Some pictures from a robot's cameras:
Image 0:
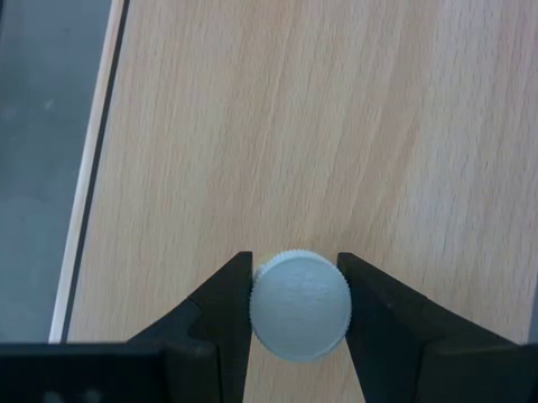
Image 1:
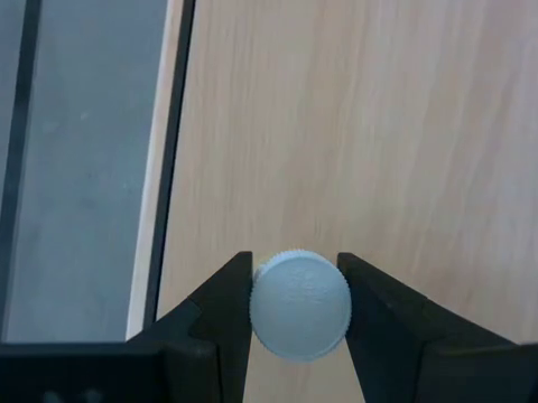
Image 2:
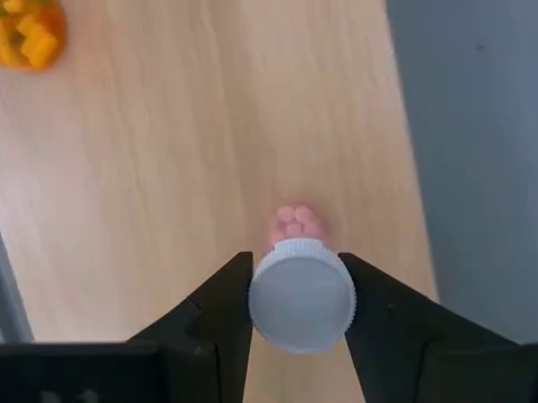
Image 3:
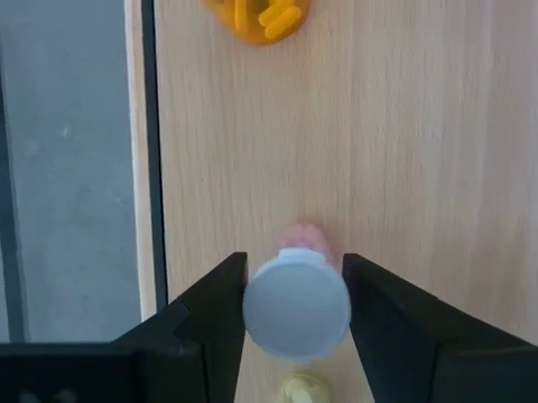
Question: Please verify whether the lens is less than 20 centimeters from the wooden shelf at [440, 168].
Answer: yep

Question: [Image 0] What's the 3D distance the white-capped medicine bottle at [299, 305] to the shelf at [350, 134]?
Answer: roughly 9.1 centimeters

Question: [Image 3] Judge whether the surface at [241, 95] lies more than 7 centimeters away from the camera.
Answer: yep

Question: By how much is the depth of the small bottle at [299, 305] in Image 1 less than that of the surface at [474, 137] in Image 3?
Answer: 4.2 centimeters

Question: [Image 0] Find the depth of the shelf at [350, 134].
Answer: roughly 15.6 centimeters

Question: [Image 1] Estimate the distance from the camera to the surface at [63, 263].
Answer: roughly 116.5 centimeters

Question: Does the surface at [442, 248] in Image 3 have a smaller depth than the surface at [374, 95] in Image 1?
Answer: yep

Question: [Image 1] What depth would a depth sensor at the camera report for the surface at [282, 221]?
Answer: roughly 16.2 centimeters

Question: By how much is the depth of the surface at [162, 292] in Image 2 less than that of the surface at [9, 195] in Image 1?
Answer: 107.3 centimeters

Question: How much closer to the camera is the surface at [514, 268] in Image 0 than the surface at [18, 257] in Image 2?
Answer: 3.4 centimeters

